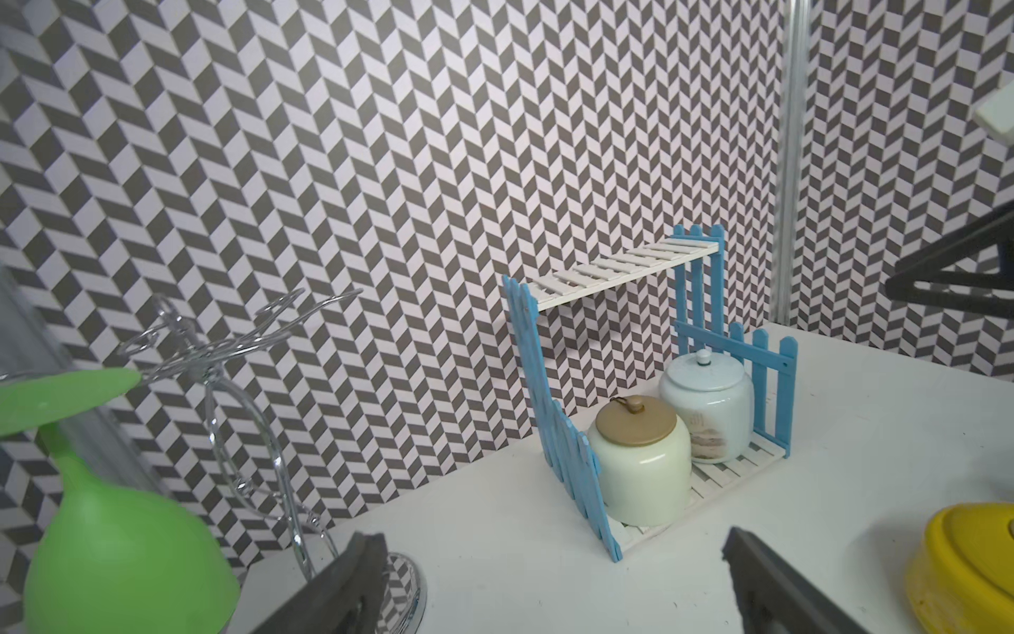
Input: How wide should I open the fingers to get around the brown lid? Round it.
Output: A gripper closing on the brown lid needs an opening of about 6cm.
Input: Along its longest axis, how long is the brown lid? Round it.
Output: The longest measurement of the brown lid is around 9cm.
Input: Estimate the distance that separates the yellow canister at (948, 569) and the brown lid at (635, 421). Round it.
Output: The yellow canister at (948, 569) and the brown lid at (635, 421) are 26cm apart.
